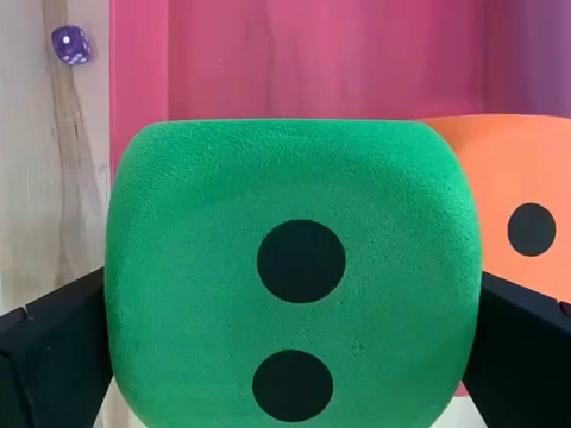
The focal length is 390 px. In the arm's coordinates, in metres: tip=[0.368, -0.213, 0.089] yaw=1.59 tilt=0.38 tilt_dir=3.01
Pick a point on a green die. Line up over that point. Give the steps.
Green die: at (294, 249)
Spot straight below the gripper: (289, 278)
Error right in the image: about -0.005 m
Error up in the image: about 0.011 m
Image right, in the arm's axes = (cos(yaw), sin(yaw)) = (cos(1.59), sin(1.59)) = (-0.019, 1.000)
Image up, in the arm's axes = (-sin(yaw), cos(yaw)) = (-1.000, -0.019)
Move = error right * image right + error up * image up = -0.005 * (-0.019, 1.000) + 0.011 * (-1.000, -0.019) = (-0.011, -0.005) m
Target = tip + move = (0.368, -0.213) + (-0.011, -0.005) = (0.357, -0.218) m
Distance to move = sqrt((-0.011)^2 + (-0.005)^2) = 0.012 m
Already lined up (within 0.02 m)? 0.012 < 0.02, so yes
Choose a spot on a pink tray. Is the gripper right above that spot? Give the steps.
Pink tray: at (218, 58)
Spot straight below the gripper: (289, 278)
Error right in the image: about -0.023 m
Error up in the image: about 0.097 m
Image right, in the arm's axes = (cos(yaw), sin(yaw)) = (cos(1.59), sin(1.59)) = (-0.019, 1.000)
Image up, in the arm's axes = (-sin(yaw), cos(yaw)) = (-1.000, -0.019)
Move = error right * image right + error up * image up = -0.023 * (-0.019, 1.000) + 0.097 * (-1.000, -0.019) = (-0.097, -0.025) m
Target = tip + move = (0.368, -0.213) + (-0.097, -0.025) = (0.271, -0.238) m
Distance to move = sqrt((-0.097)^2 + (-0.025)^2) = 0.100 m
Lined up (within 0.02 m)? 0.100 >= 0.02, so no
